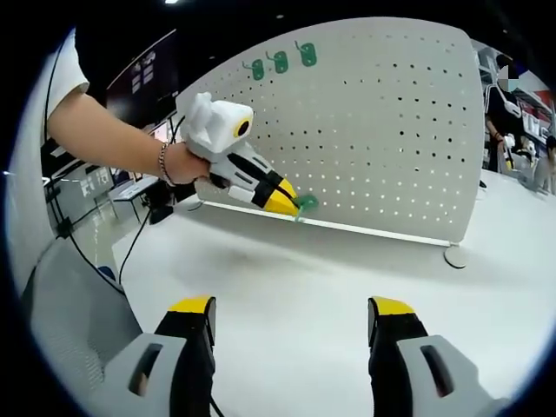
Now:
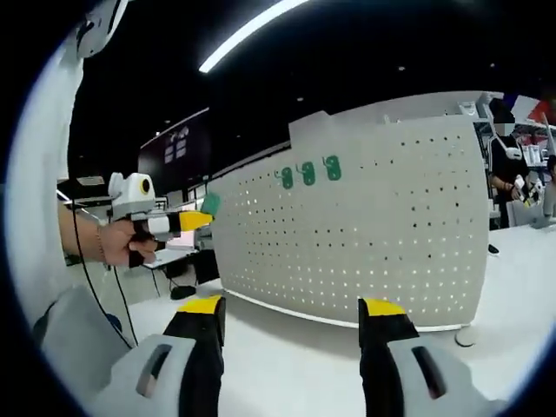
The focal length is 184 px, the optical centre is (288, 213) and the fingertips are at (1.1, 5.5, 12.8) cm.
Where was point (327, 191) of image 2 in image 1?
[302, 79]
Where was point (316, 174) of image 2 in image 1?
[289, 62]
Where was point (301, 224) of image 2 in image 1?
[274, 116]
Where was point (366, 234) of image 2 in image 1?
[346, 136]
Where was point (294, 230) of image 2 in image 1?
[266, 125]
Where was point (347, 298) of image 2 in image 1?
[330, 202]
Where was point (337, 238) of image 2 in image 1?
[314, 138]
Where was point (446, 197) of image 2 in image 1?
[438, 112]
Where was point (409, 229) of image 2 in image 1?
[395, 137]
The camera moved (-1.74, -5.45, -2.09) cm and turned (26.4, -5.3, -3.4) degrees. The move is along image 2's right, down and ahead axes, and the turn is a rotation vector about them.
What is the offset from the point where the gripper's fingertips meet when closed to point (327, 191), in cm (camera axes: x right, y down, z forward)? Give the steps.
Same point in image 1: (302, 79)
Lens distortion: too large to triangulate
Estimated depth ≈ 32.6 cm
Right of the camera ≈ 7.1 cm
Down from the camera ≈ -4.0 cm
Offset = (right, down, depth) - fingertips = (7.1, -4.0, 32.6) - (1.1, 5.5, 12.8) = (6.0, -9.5, 19.8) cm
Between the fingers? no
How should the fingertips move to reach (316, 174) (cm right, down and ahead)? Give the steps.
Same point in image 1: (289, 62)
Lens distortion: too large to triangulate
Estimated depth ≈ 33.7 cm
Right of the camera ≈ 5.3 cm
Down from the camera ≈ -7.4 cm
Offset = (right, down, depth) - fingertips = (5.3, -7.4, 33.7) - (1.1, 5.5, 12.8) = (4.2, -12.9, 20.9) cm
Between the fingers? no
